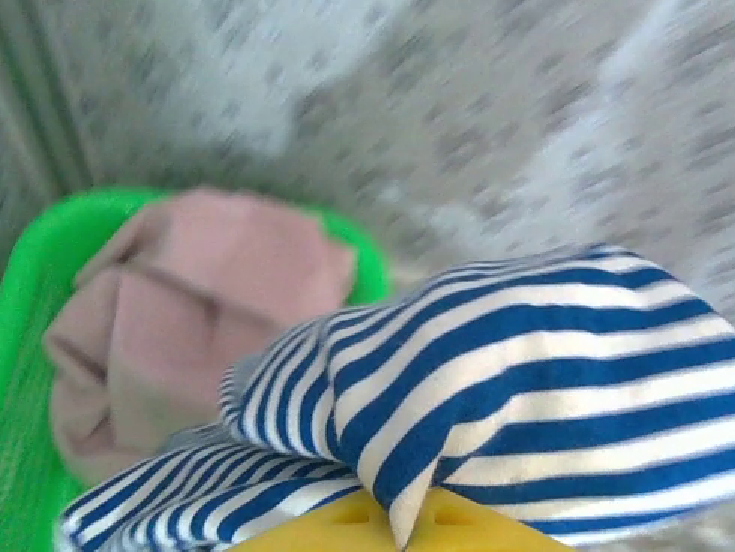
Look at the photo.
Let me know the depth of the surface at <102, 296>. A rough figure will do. 17 in
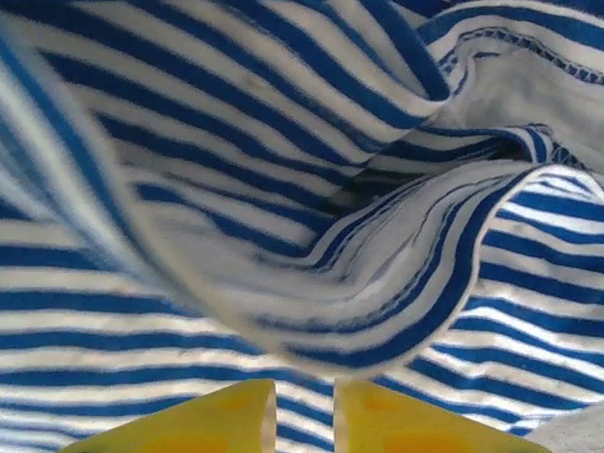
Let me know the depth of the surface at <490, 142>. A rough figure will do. 5 in
